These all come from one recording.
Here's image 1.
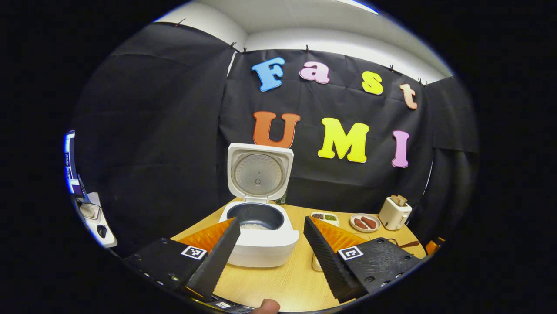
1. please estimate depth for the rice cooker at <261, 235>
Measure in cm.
~28.3 cm
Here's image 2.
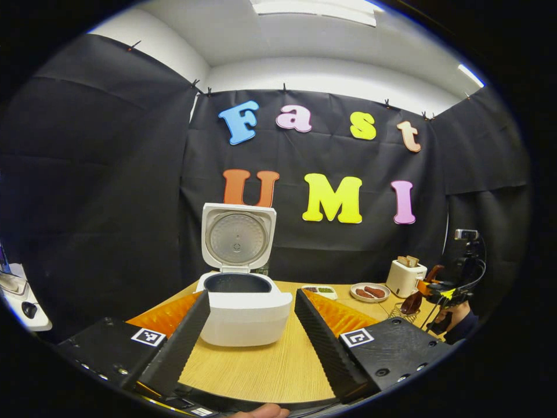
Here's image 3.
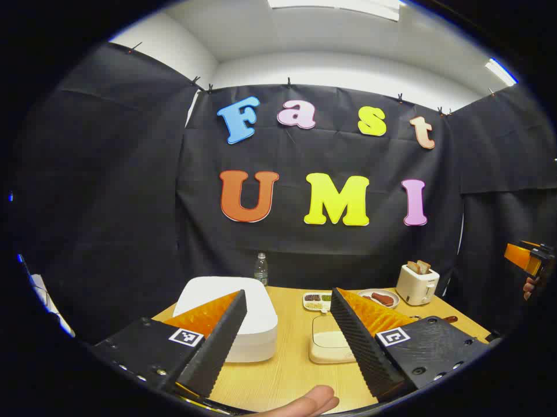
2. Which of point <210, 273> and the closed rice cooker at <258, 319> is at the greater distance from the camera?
Point <210, 273>
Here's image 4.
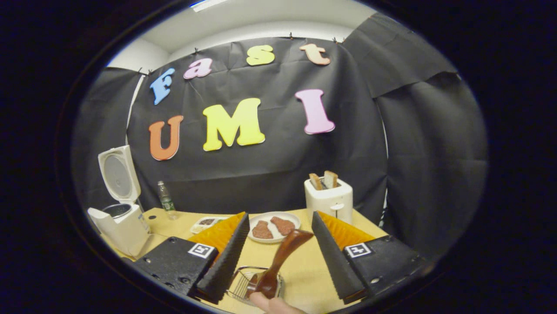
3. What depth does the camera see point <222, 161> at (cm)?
~70.8 cm
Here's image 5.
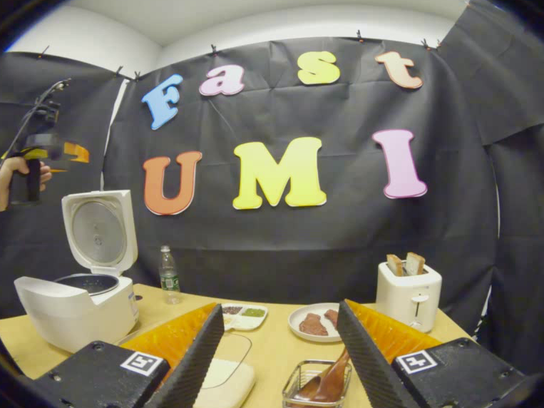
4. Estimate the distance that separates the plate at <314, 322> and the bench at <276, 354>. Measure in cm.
~16.6 cm
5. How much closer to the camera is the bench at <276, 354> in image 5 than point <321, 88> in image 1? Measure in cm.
41.2 cm
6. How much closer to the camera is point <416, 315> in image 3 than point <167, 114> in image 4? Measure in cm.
25.3 cm
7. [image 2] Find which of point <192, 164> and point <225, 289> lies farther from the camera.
Point <192, 164>
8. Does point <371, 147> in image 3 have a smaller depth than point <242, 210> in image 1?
No
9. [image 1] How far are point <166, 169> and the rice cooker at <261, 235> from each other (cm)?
~70.2 cm
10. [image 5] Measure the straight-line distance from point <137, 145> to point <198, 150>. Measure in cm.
~39.0 cm
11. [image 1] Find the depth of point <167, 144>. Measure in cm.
~60.2 cm
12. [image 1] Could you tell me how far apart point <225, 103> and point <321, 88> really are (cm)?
~69.0 cm
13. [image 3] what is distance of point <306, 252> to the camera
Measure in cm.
~88.9 cm
